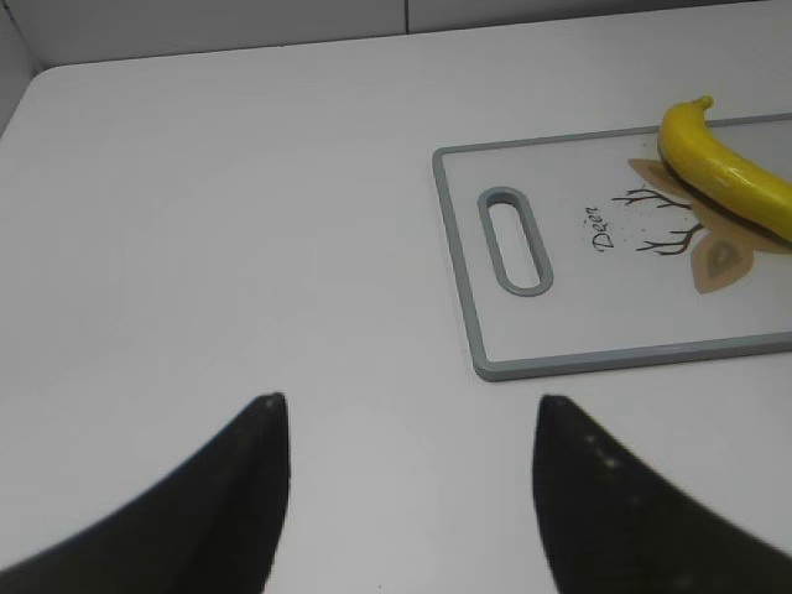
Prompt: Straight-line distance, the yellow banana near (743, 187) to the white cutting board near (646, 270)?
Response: It's about 3.5 inches.

